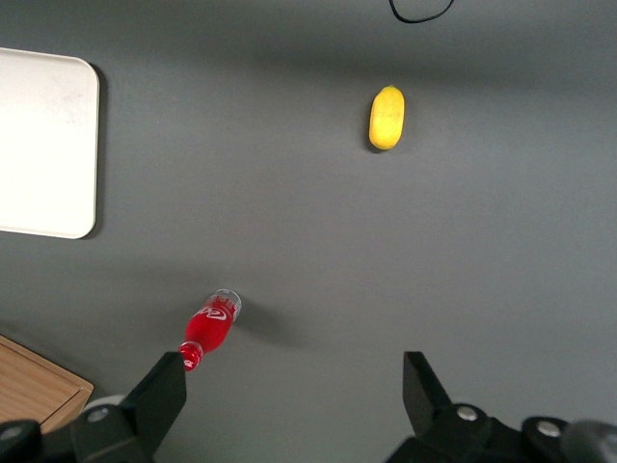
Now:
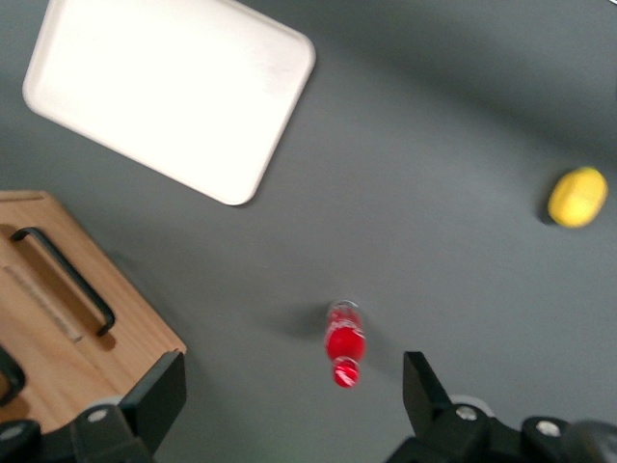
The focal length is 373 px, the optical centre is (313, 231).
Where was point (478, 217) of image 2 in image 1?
[311, 169]
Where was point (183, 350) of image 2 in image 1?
[89, 389]
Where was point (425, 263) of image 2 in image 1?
[280, 229]
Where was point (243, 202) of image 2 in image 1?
[89, 231]
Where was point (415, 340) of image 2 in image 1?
[300, 305]
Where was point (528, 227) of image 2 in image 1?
[362, 161]
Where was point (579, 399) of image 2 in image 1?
[476, 306]
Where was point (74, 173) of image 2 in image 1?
out of view
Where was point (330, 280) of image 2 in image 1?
[199, 275]
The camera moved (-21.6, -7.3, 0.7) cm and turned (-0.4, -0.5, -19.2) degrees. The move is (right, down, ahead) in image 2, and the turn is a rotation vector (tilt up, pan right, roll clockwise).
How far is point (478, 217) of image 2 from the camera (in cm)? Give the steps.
Match in image 1: (311, 169)
Lens distortion: small
Corrected for the turn = (311, 169) rotated by (0.4, 0.5, 19.2) degrees = (335, 170)
Shift in x = 335 - 478 = -143 px
Pixels from centre = 335 - 313 = 22 px
Depth = (focal length * move right - pixels from centre * move ahead) / shift = (373 * (-21.6) - 22 * 0.7) / (-143) = (-8056.8 - 15.4) / (-143) = -8072.2 / (-143) = 56.4 cm
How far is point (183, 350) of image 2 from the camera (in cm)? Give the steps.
Match in image 1: (89, 389)
Lens distortion: small
Corrected for the turn = (89, 389) rotated by (0.4, 0.5, 19.2) degrees = (55, 304)
Shift in x = 55 - 183 = -128 px
Pixels from centre = 55 - 313 = -258 px
Depth = (focal length * move right - pixels from centre * move ahead) / shift = (373 * (-21.6) - (-258) * 0.7) / (-128) = (-8056.8 - (-180.6)) / (-128) = -7876.2 / (-128) = 61.5 cm
